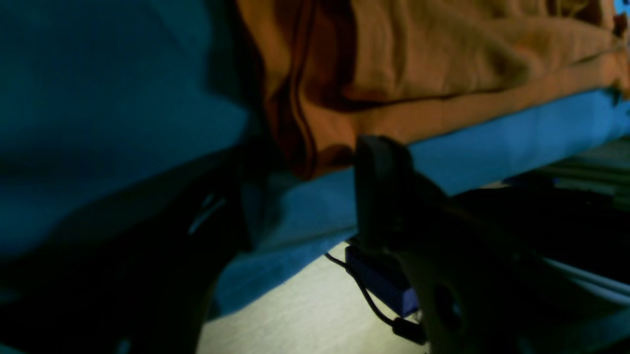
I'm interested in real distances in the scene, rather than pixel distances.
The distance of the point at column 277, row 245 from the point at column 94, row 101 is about nine centimetres.
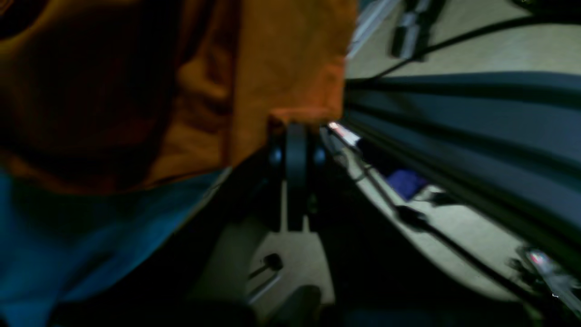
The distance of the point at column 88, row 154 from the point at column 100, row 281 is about eleven centimetres.
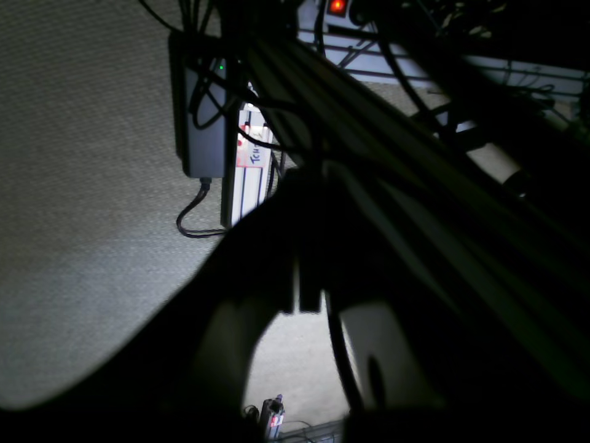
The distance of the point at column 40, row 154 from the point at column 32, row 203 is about ten centimetres.
